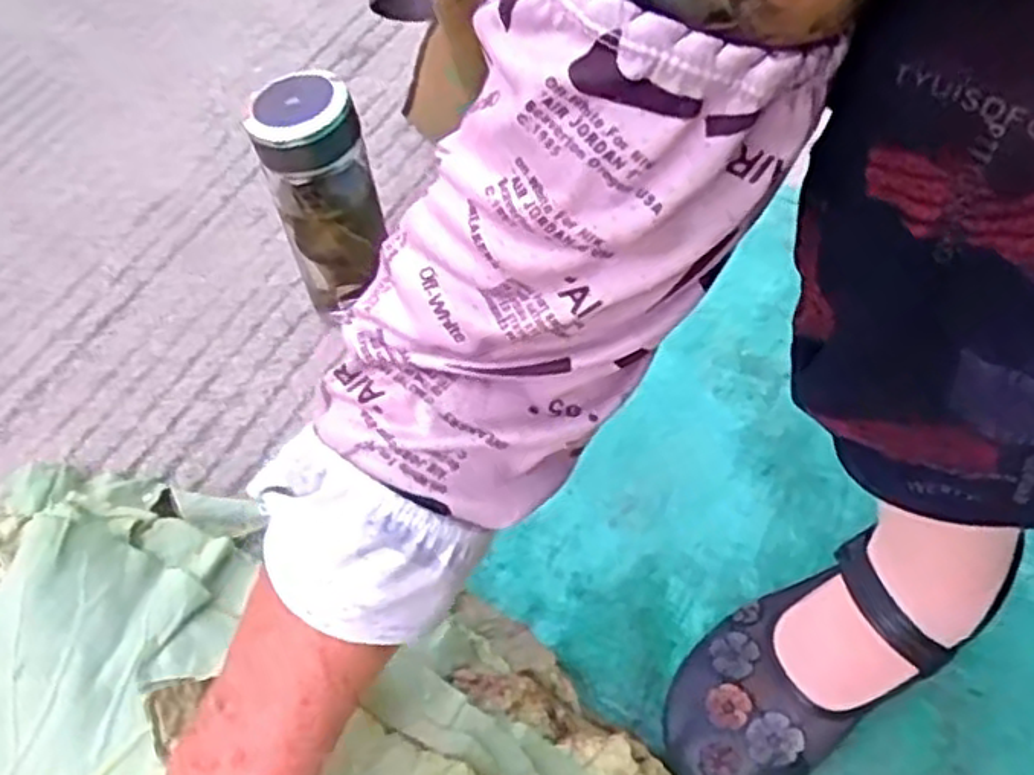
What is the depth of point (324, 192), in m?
0.611
